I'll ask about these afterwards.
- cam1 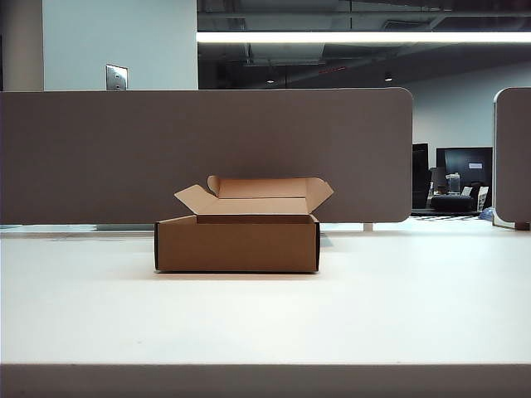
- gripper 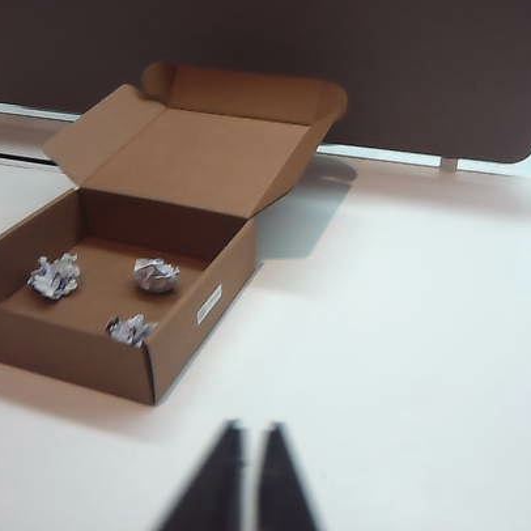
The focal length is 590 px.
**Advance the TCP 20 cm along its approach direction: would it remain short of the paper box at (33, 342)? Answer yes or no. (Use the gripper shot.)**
yes

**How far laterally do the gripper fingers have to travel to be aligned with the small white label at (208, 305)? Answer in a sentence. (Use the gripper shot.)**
Measured left/right from the fingertips, the small white label at (208, 305) sits 8.6 cm to the left.

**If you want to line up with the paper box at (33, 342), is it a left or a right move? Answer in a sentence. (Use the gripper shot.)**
To reach the paper box at (33, 342), the hand has to go left.

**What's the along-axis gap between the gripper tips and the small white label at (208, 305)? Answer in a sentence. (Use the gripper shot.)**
The along-axis distance from the fingertips to the small white label at (208, 305) works out to 32.3 cm.

